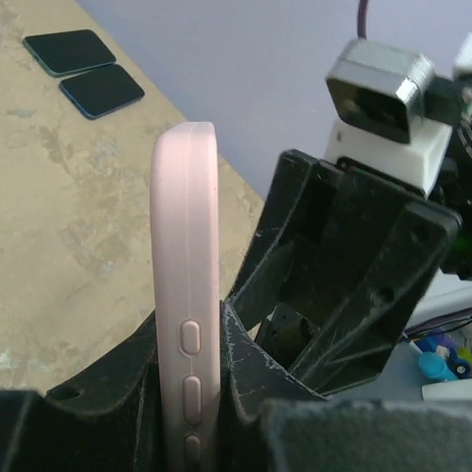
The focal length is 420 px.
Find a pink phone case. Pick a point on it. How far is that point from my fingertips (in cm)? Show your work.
Where the fingertips would meet: pixel (197, 309), depth: about 14.8 cm
Pink phone case: pixel (186, 177), depth: about 7.6 cm
Forward = object depth - fingertip depth = 7.6 - 14.8 = -7.2 cm
Right of the fingertips: about 0.2 cm
Down from the fingertips: about -3.5 cm
Straight-line distance = sqrt(forward^2 + right^2 + down^2) = sqrt((-7.2)^2 + 0.2^2 + (-3.5)^2) = 8.0 cm
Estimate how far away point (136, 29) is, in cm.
74.9
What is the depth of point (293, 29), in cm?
66.3
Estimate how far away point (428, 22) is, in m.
0.60
